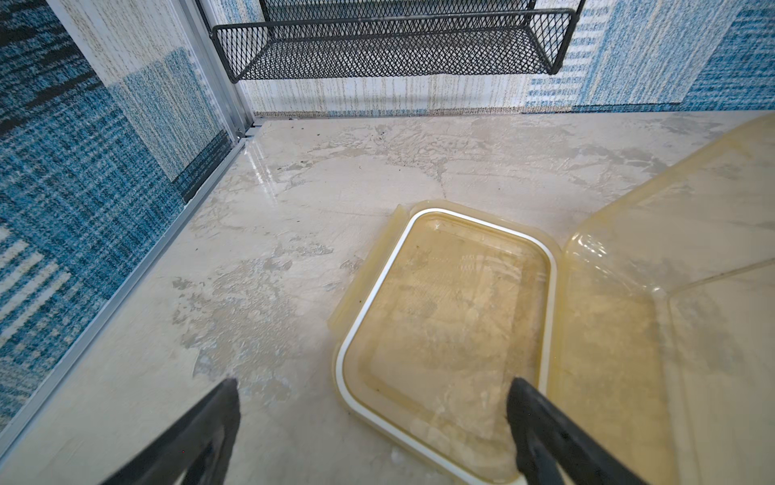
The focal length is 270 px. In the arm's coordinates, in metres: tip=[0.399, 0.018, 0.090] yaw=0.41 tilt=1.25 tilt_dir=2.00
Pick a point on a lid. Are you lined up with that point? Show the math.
Lid: pixel (450, 329)
Where the gripper would land, going straight down: (385, 435)
Error right in the image ≈ 0.047 m
Error up in the image ≈ 0.055 m
Image right, in the arm's axes = (cos(yaw), sin(yaw)) = (cos(0.41), sin(0.41)) = (0.917, 0.399)
Image up, in the arm's axes = (-sin(yaw), cos(yaw)) = (-0.399, 0.917)
Move = error right × image right + error up × image up = 0.047 × (0.917, 0.399) + 0.055 × (-0.399, 0.917) = (0.021, 0.069) m
Goal = tip + move = (0.399, 0.018) + (0.021, 0.069) = (0.420, 0.087) m
Distance to move = √(0.021² + 0.069²) = 0.072 m
Lined up (within 0.02 m)? 0.072 ≥ 0.02, so no
